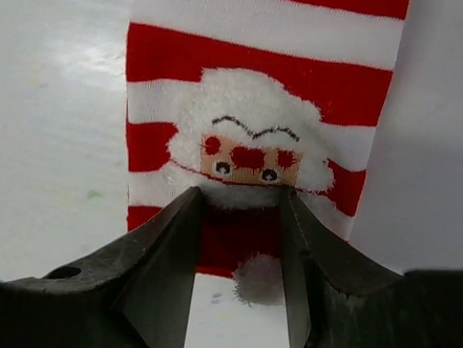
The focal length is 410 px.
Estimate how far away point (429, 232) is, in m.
0.149
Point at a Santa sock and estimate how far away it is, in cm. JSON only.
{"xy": [272, 2], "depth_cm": 12.4}
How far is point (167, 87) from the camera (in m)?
0.138
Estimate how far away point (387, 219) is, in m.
0.150
